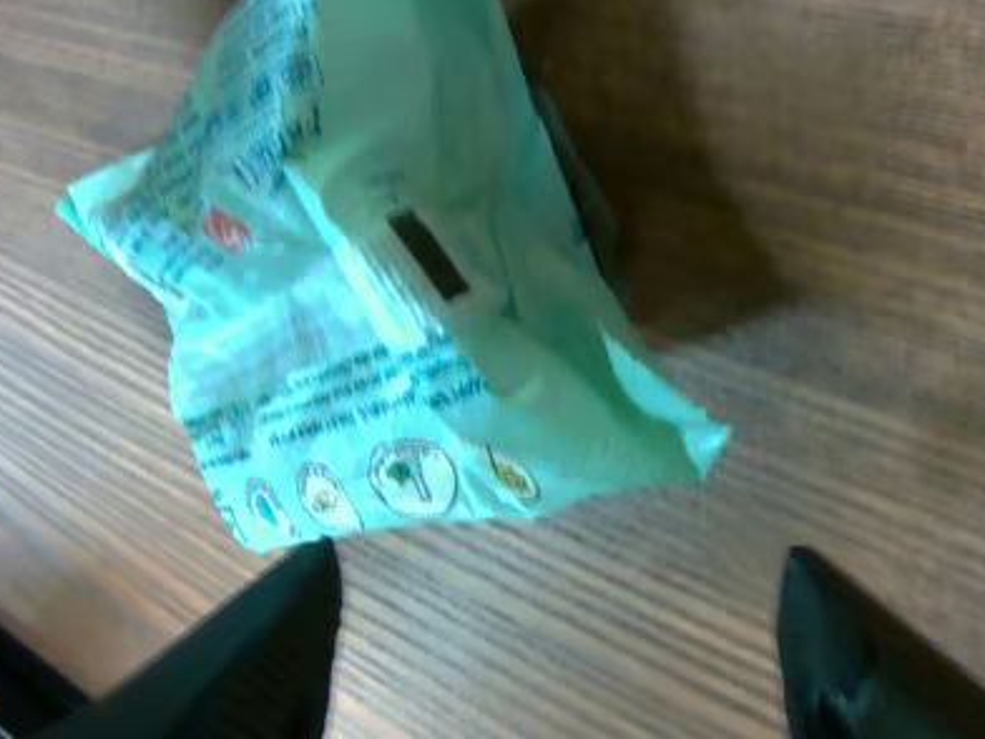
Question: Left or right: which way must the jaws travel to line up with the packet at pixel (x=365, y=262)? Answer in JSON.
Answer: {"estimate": "left"}

